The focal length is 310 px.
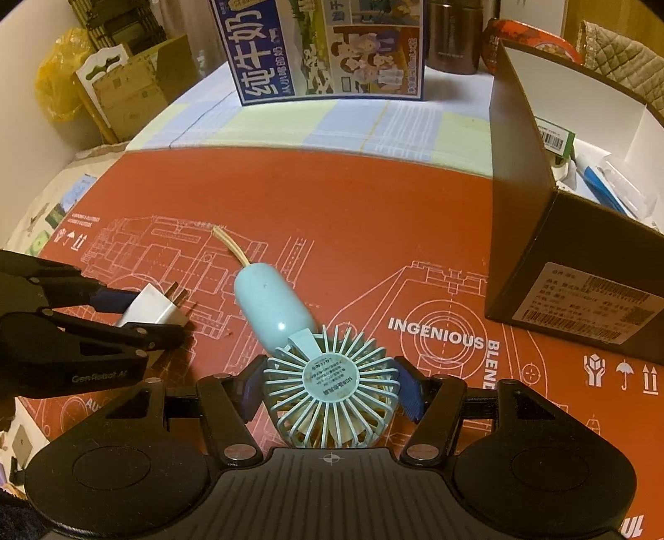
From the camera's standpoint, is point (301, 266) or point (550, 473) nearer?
point (550, 473)

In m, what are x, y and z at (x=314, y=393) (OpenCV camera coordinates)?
(-0.007, 0.046, 0.111)

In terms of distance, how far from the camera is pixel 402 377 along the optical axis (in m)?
0.110

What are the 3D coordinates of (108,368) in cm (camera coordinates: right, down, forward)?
(-10.6, 4.5, 11.4)

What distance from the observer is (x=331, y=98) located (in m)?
0.408

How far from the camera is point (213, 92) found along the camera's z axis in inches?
19.68

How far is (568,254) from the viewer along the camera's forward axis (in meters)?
0.123

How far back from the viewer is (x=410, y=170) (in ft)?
0.979

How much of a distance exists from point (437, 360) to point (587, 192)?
28.0 cm

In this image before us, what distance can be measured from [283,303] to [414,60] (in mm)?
373

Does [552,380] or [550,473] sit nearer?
[550,473]

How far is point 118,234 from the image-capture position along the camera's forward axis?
0.298 meters

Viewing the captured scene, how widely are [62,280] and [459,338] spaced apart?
10.53 inches

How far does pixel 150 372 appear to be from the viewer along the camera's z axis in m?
0.198

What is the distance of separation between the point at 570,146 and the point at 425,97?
238 mm

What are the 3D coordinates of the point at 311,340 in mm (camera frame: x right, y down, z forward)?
(-9, 30, 130)

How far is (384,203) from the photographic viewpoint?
27.4 cm

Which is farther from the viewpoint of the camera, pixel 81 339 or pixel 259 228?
pixel 259 228

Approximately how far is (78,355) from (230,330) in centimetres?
12.1

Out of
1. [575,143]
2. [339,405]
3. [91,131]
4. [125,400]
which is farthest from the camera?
[91,131]

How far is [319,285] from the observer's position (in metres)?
0.230

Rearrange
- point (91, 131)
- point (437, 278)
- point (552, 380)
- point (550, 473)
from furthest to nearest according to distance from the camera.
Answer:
1. point (91, 131)
2. point (437, 278)
3. point (552, 380)
4. point (550, 473)

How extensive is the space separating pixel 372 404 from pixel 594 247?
12.8 cm
